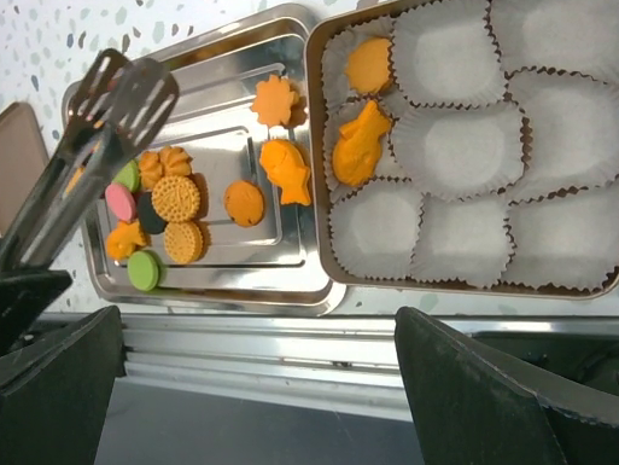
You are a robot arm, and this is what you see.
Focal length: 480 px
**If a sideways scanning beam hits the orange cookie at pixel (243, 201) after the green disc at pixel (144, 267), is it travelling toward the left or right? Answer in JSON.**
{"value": "right"}

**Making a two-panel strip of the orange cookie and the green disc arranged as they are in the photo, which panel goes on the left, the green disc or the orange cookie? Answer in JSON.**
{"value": "the green disc"}

